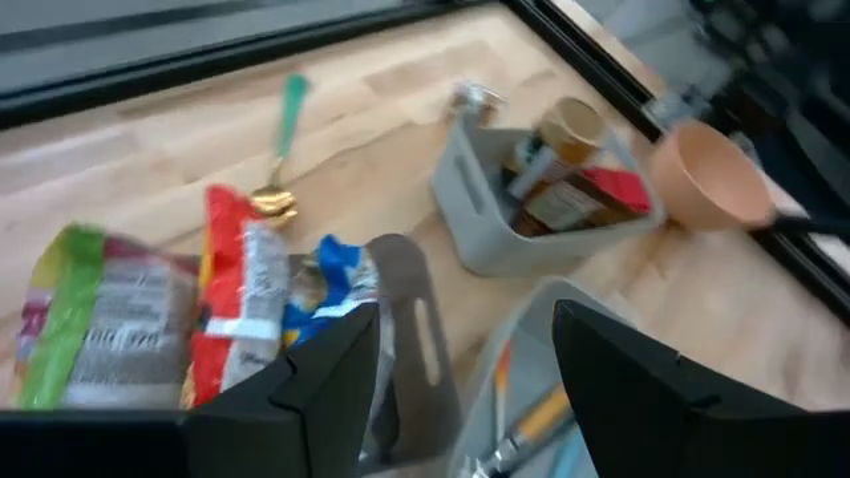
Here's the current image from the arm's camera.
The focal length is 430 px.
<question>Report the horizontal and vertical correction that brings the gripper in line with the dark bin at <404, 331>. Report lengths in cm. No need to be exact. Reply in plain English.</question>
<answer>The horizontal and vertical correction to target the dark bin at <404, 331> is 3cm to the left and 10cm down.</answer>
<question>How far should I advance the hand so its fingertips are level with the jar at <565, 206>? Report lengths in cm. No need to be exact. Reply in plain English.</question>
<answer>Along where the gripper points, the separation between its tips and the jar at <565, 206> is 26cm.</answer>
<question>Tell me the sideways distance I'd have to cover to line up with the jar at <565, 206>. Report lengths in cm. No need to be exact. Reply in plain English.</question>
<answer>In the left-right direction, the jar at <565, 206> is displaced from the claw by 11cm to the right.</answer>
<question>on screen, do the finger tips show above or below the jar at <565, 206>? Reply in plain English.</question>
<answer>In the photo, the finger tips are below the jar at <565, 206>.</answer>
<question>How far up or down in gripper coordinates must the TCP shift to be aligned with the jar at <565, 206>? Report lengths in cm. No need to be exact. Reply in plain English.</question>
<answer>The TCP, moving up or down in the gripper's own frame to center on the jar at <565, 206>, needs to go 4cm down.</answer>
